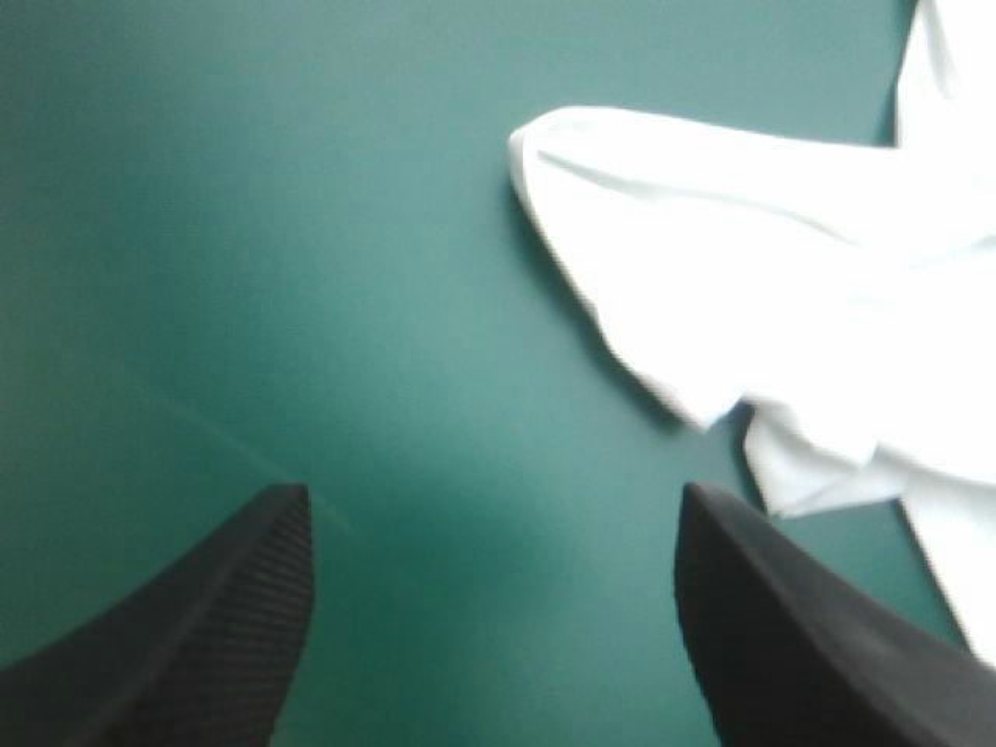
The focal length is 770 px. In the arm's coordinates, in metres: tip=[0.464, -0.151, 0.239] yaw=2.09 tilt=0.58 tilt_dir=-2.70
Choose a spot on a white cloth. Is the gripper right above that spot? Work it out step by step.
White cloth: pixel (800, 279)
Going straight down, the gripper lands at: (478, 517)
Gap right in the picture ≈ 0.121 m
Gap up in the picture ≈ 0.083 m
Picture right, in the arm's axes = (cos(yaw), sin(yaw)) = (cos(2.09), sin(2.09)) = (-0.496, 0.868)
Picture up, in the arm's axes = (-sin(yaw), cos(yaw)) = (-0.868, -0.496)
Move = gap right * picture right + gap up * picture up = 0.121 * (-0.496, 0.868) + 0.083 * (-0.868, -0.496) = (-0.132, 0.064) m
Goal = tip + move = (0.464, -0.151) + (-0.132, 0.064) = (0.332, -0.087) m
Distance to move = sqrt((-0.132)^2 + 0.064^2) = 0.147 m
Lined up (within 0.02 m)? 0.147 >= 0.02, so no
